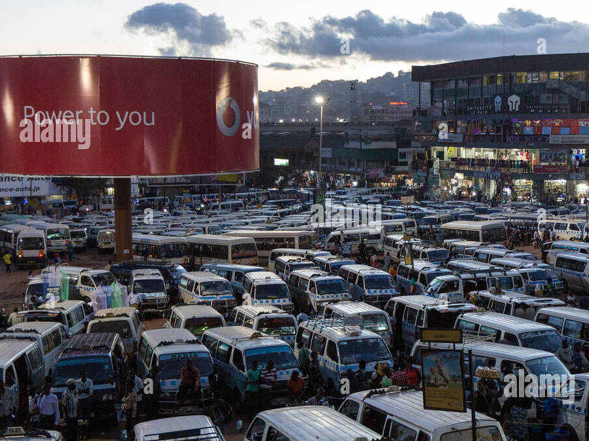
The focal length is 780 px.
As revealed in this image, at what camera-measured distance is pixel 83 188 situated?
73384mm

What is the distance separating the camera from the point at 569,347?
16.5 metres

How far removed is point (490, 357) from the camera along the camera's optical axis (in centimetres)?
1444

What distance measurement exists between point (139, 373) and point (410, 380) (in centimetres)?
597

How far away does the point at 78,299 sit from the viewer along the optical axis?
91.4 feet

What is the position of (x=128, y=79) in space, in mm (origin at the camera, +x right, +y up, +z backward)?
(-5409, 4615, -26228)

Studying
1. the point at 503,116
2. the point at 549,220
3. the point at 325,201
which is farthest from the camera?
the point at 503,116

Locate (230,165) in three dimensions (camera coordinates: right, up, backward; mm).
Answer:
(-2339, 2021, -28975)

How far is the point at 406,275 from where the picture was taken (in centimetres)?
2606

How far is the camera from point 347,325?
17311 millimetres

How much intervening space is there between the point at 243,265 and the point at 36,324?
12.4 meters

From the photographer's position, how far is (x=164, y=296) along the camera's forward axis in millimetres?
26537

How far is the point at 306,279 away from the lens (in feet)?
81.5

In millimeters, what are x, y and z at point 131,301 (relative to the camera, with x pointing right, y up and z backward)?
(-5231, -2630, -25480)

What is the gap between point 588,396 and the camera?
12.2m

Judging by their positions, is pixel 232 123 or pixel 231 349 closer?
pixel 231 349

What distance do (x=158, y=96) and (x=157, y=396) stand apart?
1379cm

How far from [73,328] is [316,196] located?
22.2m

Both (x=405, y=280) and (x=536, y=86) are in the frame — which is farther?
(x=536, y=86)

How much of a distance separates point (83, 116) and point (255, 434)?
1772cm

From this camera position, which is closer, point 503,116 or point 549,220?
point 549,220

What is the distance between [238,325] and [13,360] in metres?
5.71

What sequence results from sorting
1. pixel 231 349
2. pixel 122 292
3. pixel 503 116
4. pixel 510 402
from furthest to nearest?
pixel 503 116 > pixel 122 292 > pixel 231 349 > pixel 510 402
